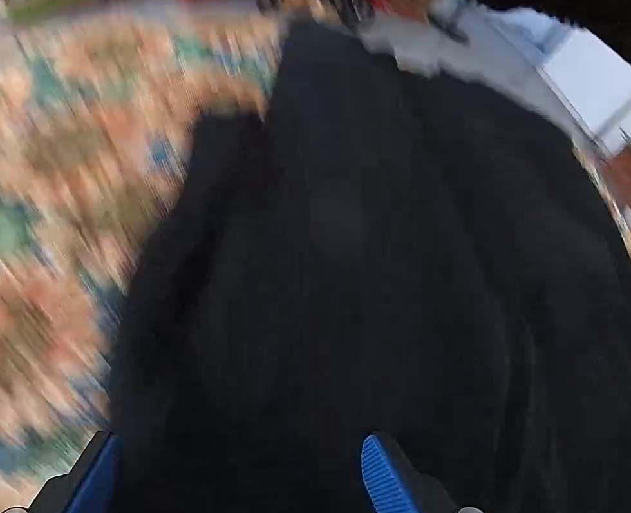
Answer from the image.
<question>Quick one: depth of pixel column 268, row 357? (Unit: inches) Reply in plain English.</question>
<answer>It's roughly 5.8 inches from the lens.</answer>
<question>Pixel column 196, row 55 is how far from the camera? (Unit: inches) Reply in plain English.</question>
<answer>9.4 inches, roughly.</answer>
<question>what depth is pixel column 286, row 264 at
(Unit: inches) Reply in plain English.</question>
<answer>The camera is 6.8 inches from pixel column 286, row 264.</answer>
